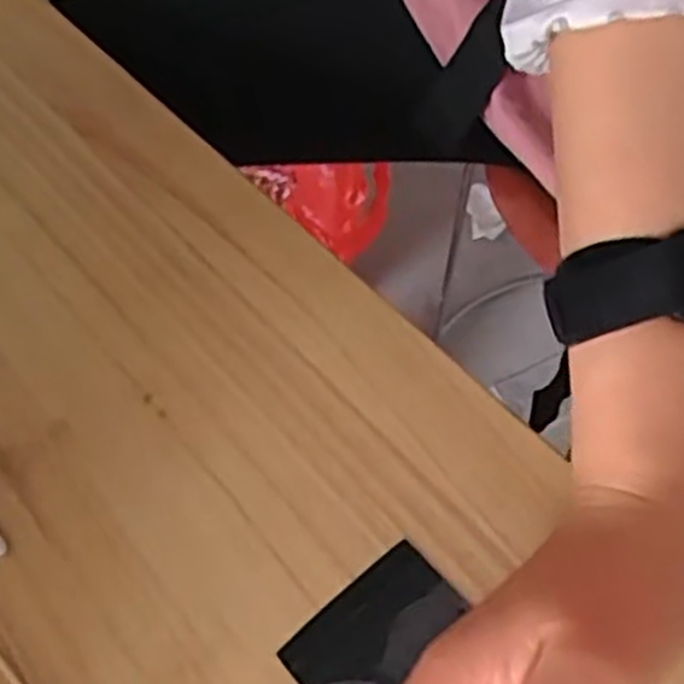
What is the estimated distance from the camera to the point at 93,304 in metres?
0.37

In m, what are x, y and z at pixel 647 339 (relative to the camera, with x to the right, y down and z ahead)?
(0.090, -0.001, 0.265)

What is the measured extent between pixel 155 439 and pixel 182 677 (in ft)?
0.29

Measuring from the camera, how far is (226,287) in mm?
369

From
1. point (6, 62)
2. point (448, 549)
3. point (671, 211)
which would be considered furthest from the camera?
point (6, 62)

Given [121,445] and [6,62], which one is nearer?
[121,445]

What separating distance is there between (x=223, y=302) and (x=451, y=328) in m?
0.60

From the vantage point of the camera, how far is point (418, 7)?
43.7 centimetres

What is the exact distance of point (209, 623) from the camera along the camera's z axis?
0.30 meters

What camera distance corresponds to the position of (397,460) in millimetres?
330

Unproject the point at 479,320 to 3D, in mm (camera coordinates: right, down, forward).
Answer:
(145, -23, 951)

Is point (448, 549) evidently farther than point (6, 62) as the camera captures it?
No

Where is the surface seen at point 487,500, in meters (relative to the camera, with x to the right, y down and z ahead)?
(0.052, 0.057, 0.323)

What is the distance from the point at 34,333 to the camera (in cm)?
36.2

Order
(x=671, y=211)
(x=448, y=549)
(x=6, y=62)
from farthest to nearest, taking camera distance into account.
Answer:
(x=6, y=62) > (x=448, y=549) > (x=671, y=211)

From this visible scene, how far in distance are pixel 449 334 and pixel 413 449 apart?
621mm

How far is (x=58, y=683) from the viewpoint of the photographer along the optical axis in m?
0.29

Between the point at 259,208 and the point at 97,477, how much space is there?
13.9 cm

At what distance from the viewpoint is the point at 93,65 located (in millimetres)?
432

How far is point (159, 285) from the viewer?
0.37m

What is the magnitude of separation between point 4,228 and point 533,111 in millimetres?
246

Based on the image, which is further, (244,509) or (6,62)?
(6,62)

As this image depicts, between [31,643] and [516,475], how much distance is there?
7.08 inches
